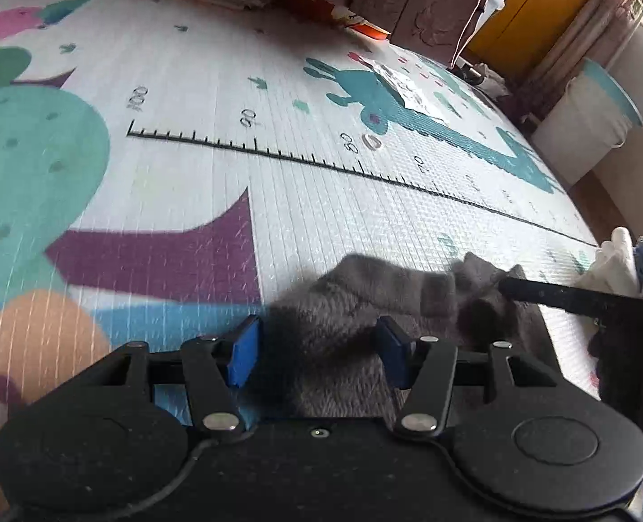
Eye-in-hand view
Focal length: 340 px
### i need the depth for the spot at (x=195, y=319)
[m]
about 0.156 m

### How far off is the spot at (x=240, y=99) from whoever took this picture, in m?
about 0.288 m

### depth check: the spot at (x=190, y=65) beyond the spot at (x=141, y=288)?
yes

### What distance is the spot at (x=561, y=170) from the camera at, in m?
about 1.009 m

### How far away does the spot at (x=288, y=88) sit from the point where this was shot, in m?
about 0.345 m

